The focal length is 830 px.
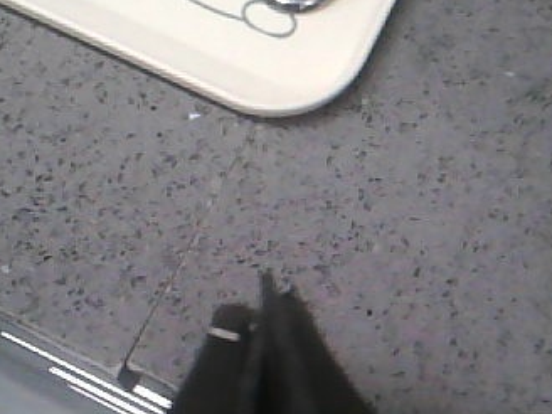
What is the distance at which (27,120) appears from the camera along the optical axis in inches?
11.07

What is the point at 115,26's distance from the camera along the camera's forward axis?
0.292 meters

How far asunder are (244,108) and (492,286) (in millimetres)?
98

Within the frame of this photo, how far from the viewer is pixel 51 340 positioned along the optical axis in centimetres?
25.8

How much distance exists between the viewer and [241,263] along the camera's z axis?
0.268 m

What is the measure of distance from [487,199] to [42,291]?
0.147 meters

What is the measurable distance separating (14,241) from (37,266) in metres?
0.012

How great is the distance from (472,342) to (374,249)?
1.60 inches

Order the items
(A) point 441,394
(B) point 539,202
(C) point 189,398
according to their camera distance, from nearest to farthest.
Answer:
(C) point 189,398, (A) point 441,394, (B) point 539,202

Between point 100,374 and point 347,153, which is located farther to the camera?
point 347,153

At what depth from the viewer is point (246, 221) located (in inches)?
10.73

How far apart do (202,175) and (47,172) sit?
2.04 inches

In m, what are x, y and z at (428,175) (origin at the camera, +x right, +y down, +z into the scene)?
(0.051, -0.011, 0.281)

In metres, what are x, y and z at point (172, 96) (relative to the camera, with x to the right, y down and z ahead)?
(-0.036, -0.039, 0.287)

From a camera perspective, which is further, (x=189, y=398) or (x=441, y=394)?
(x=441, y=394)

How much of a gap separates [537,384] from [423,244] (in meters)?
0.053

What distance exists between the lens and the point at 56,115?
28.2cm

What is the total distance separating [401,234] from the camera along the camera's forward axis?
0.898ft

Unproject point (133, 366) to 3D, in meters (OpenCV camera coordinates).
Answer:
(-0.043, 0.048, 0.257)

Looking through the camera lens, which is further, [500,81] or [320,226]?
[500,81]

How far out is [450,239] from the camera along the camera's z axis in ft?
0.898

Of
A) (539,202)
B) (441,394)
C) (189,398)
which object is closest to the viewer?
(189,398)

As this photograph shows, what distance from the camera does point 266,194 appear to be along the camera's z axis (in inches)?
10.88
